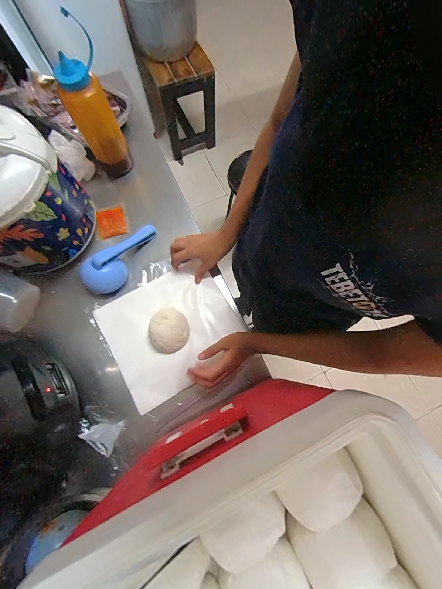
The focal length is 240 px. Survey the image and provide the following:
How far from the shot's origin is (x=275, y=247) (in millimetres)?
454

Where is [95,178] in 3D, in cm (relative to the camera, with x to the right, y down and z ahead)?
(-32.7, -30.3, 62.7)

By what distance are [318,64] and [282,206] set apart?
180 millimetres

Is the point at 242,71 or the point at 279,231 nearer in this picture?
the point at 279,231

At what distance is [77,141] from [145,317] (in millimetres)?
465

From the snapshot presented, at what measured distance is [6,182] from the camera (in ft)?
1.250

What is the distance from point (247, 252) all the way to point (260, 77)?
67.05 inches

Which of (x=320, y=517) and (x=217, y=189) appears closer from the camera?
(x=320, y=517)

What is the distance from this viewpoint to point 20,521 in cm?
39.1

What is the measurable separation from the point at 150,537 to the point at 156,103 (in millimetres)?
1930

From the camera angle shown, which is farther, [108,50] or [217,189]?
[217,189]

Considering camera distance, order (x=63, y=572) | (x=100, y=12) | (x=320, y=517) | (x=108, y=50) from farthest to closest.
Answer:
(x=108, y=50)
(x=100, y=12)
(x=320, y=517)
(x=63, y=572)

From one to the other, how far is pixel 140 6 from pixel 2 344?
1552 mm

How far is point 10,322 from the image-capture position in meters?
0.491

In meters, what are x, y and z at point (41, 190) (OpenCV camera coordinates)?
(-0.299, -0.174, 0.401)

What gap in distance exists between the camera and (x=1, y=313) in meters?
0.480

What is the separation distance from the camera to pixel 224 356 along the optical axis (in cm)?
43.6

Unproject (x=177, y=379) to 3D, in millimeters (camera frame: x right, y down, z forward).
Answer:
(-92, 181, 512)

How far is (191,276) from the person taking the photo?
555 millimetres

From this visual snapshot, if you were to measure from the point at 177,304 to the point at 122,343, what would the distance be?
149 millimetres

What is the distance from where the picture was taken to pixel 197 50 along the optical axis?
113.1cm

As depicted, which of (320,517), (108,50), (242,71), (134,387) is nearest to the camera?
(320,517)

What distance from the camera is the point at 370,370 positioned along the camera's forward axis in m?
0.362
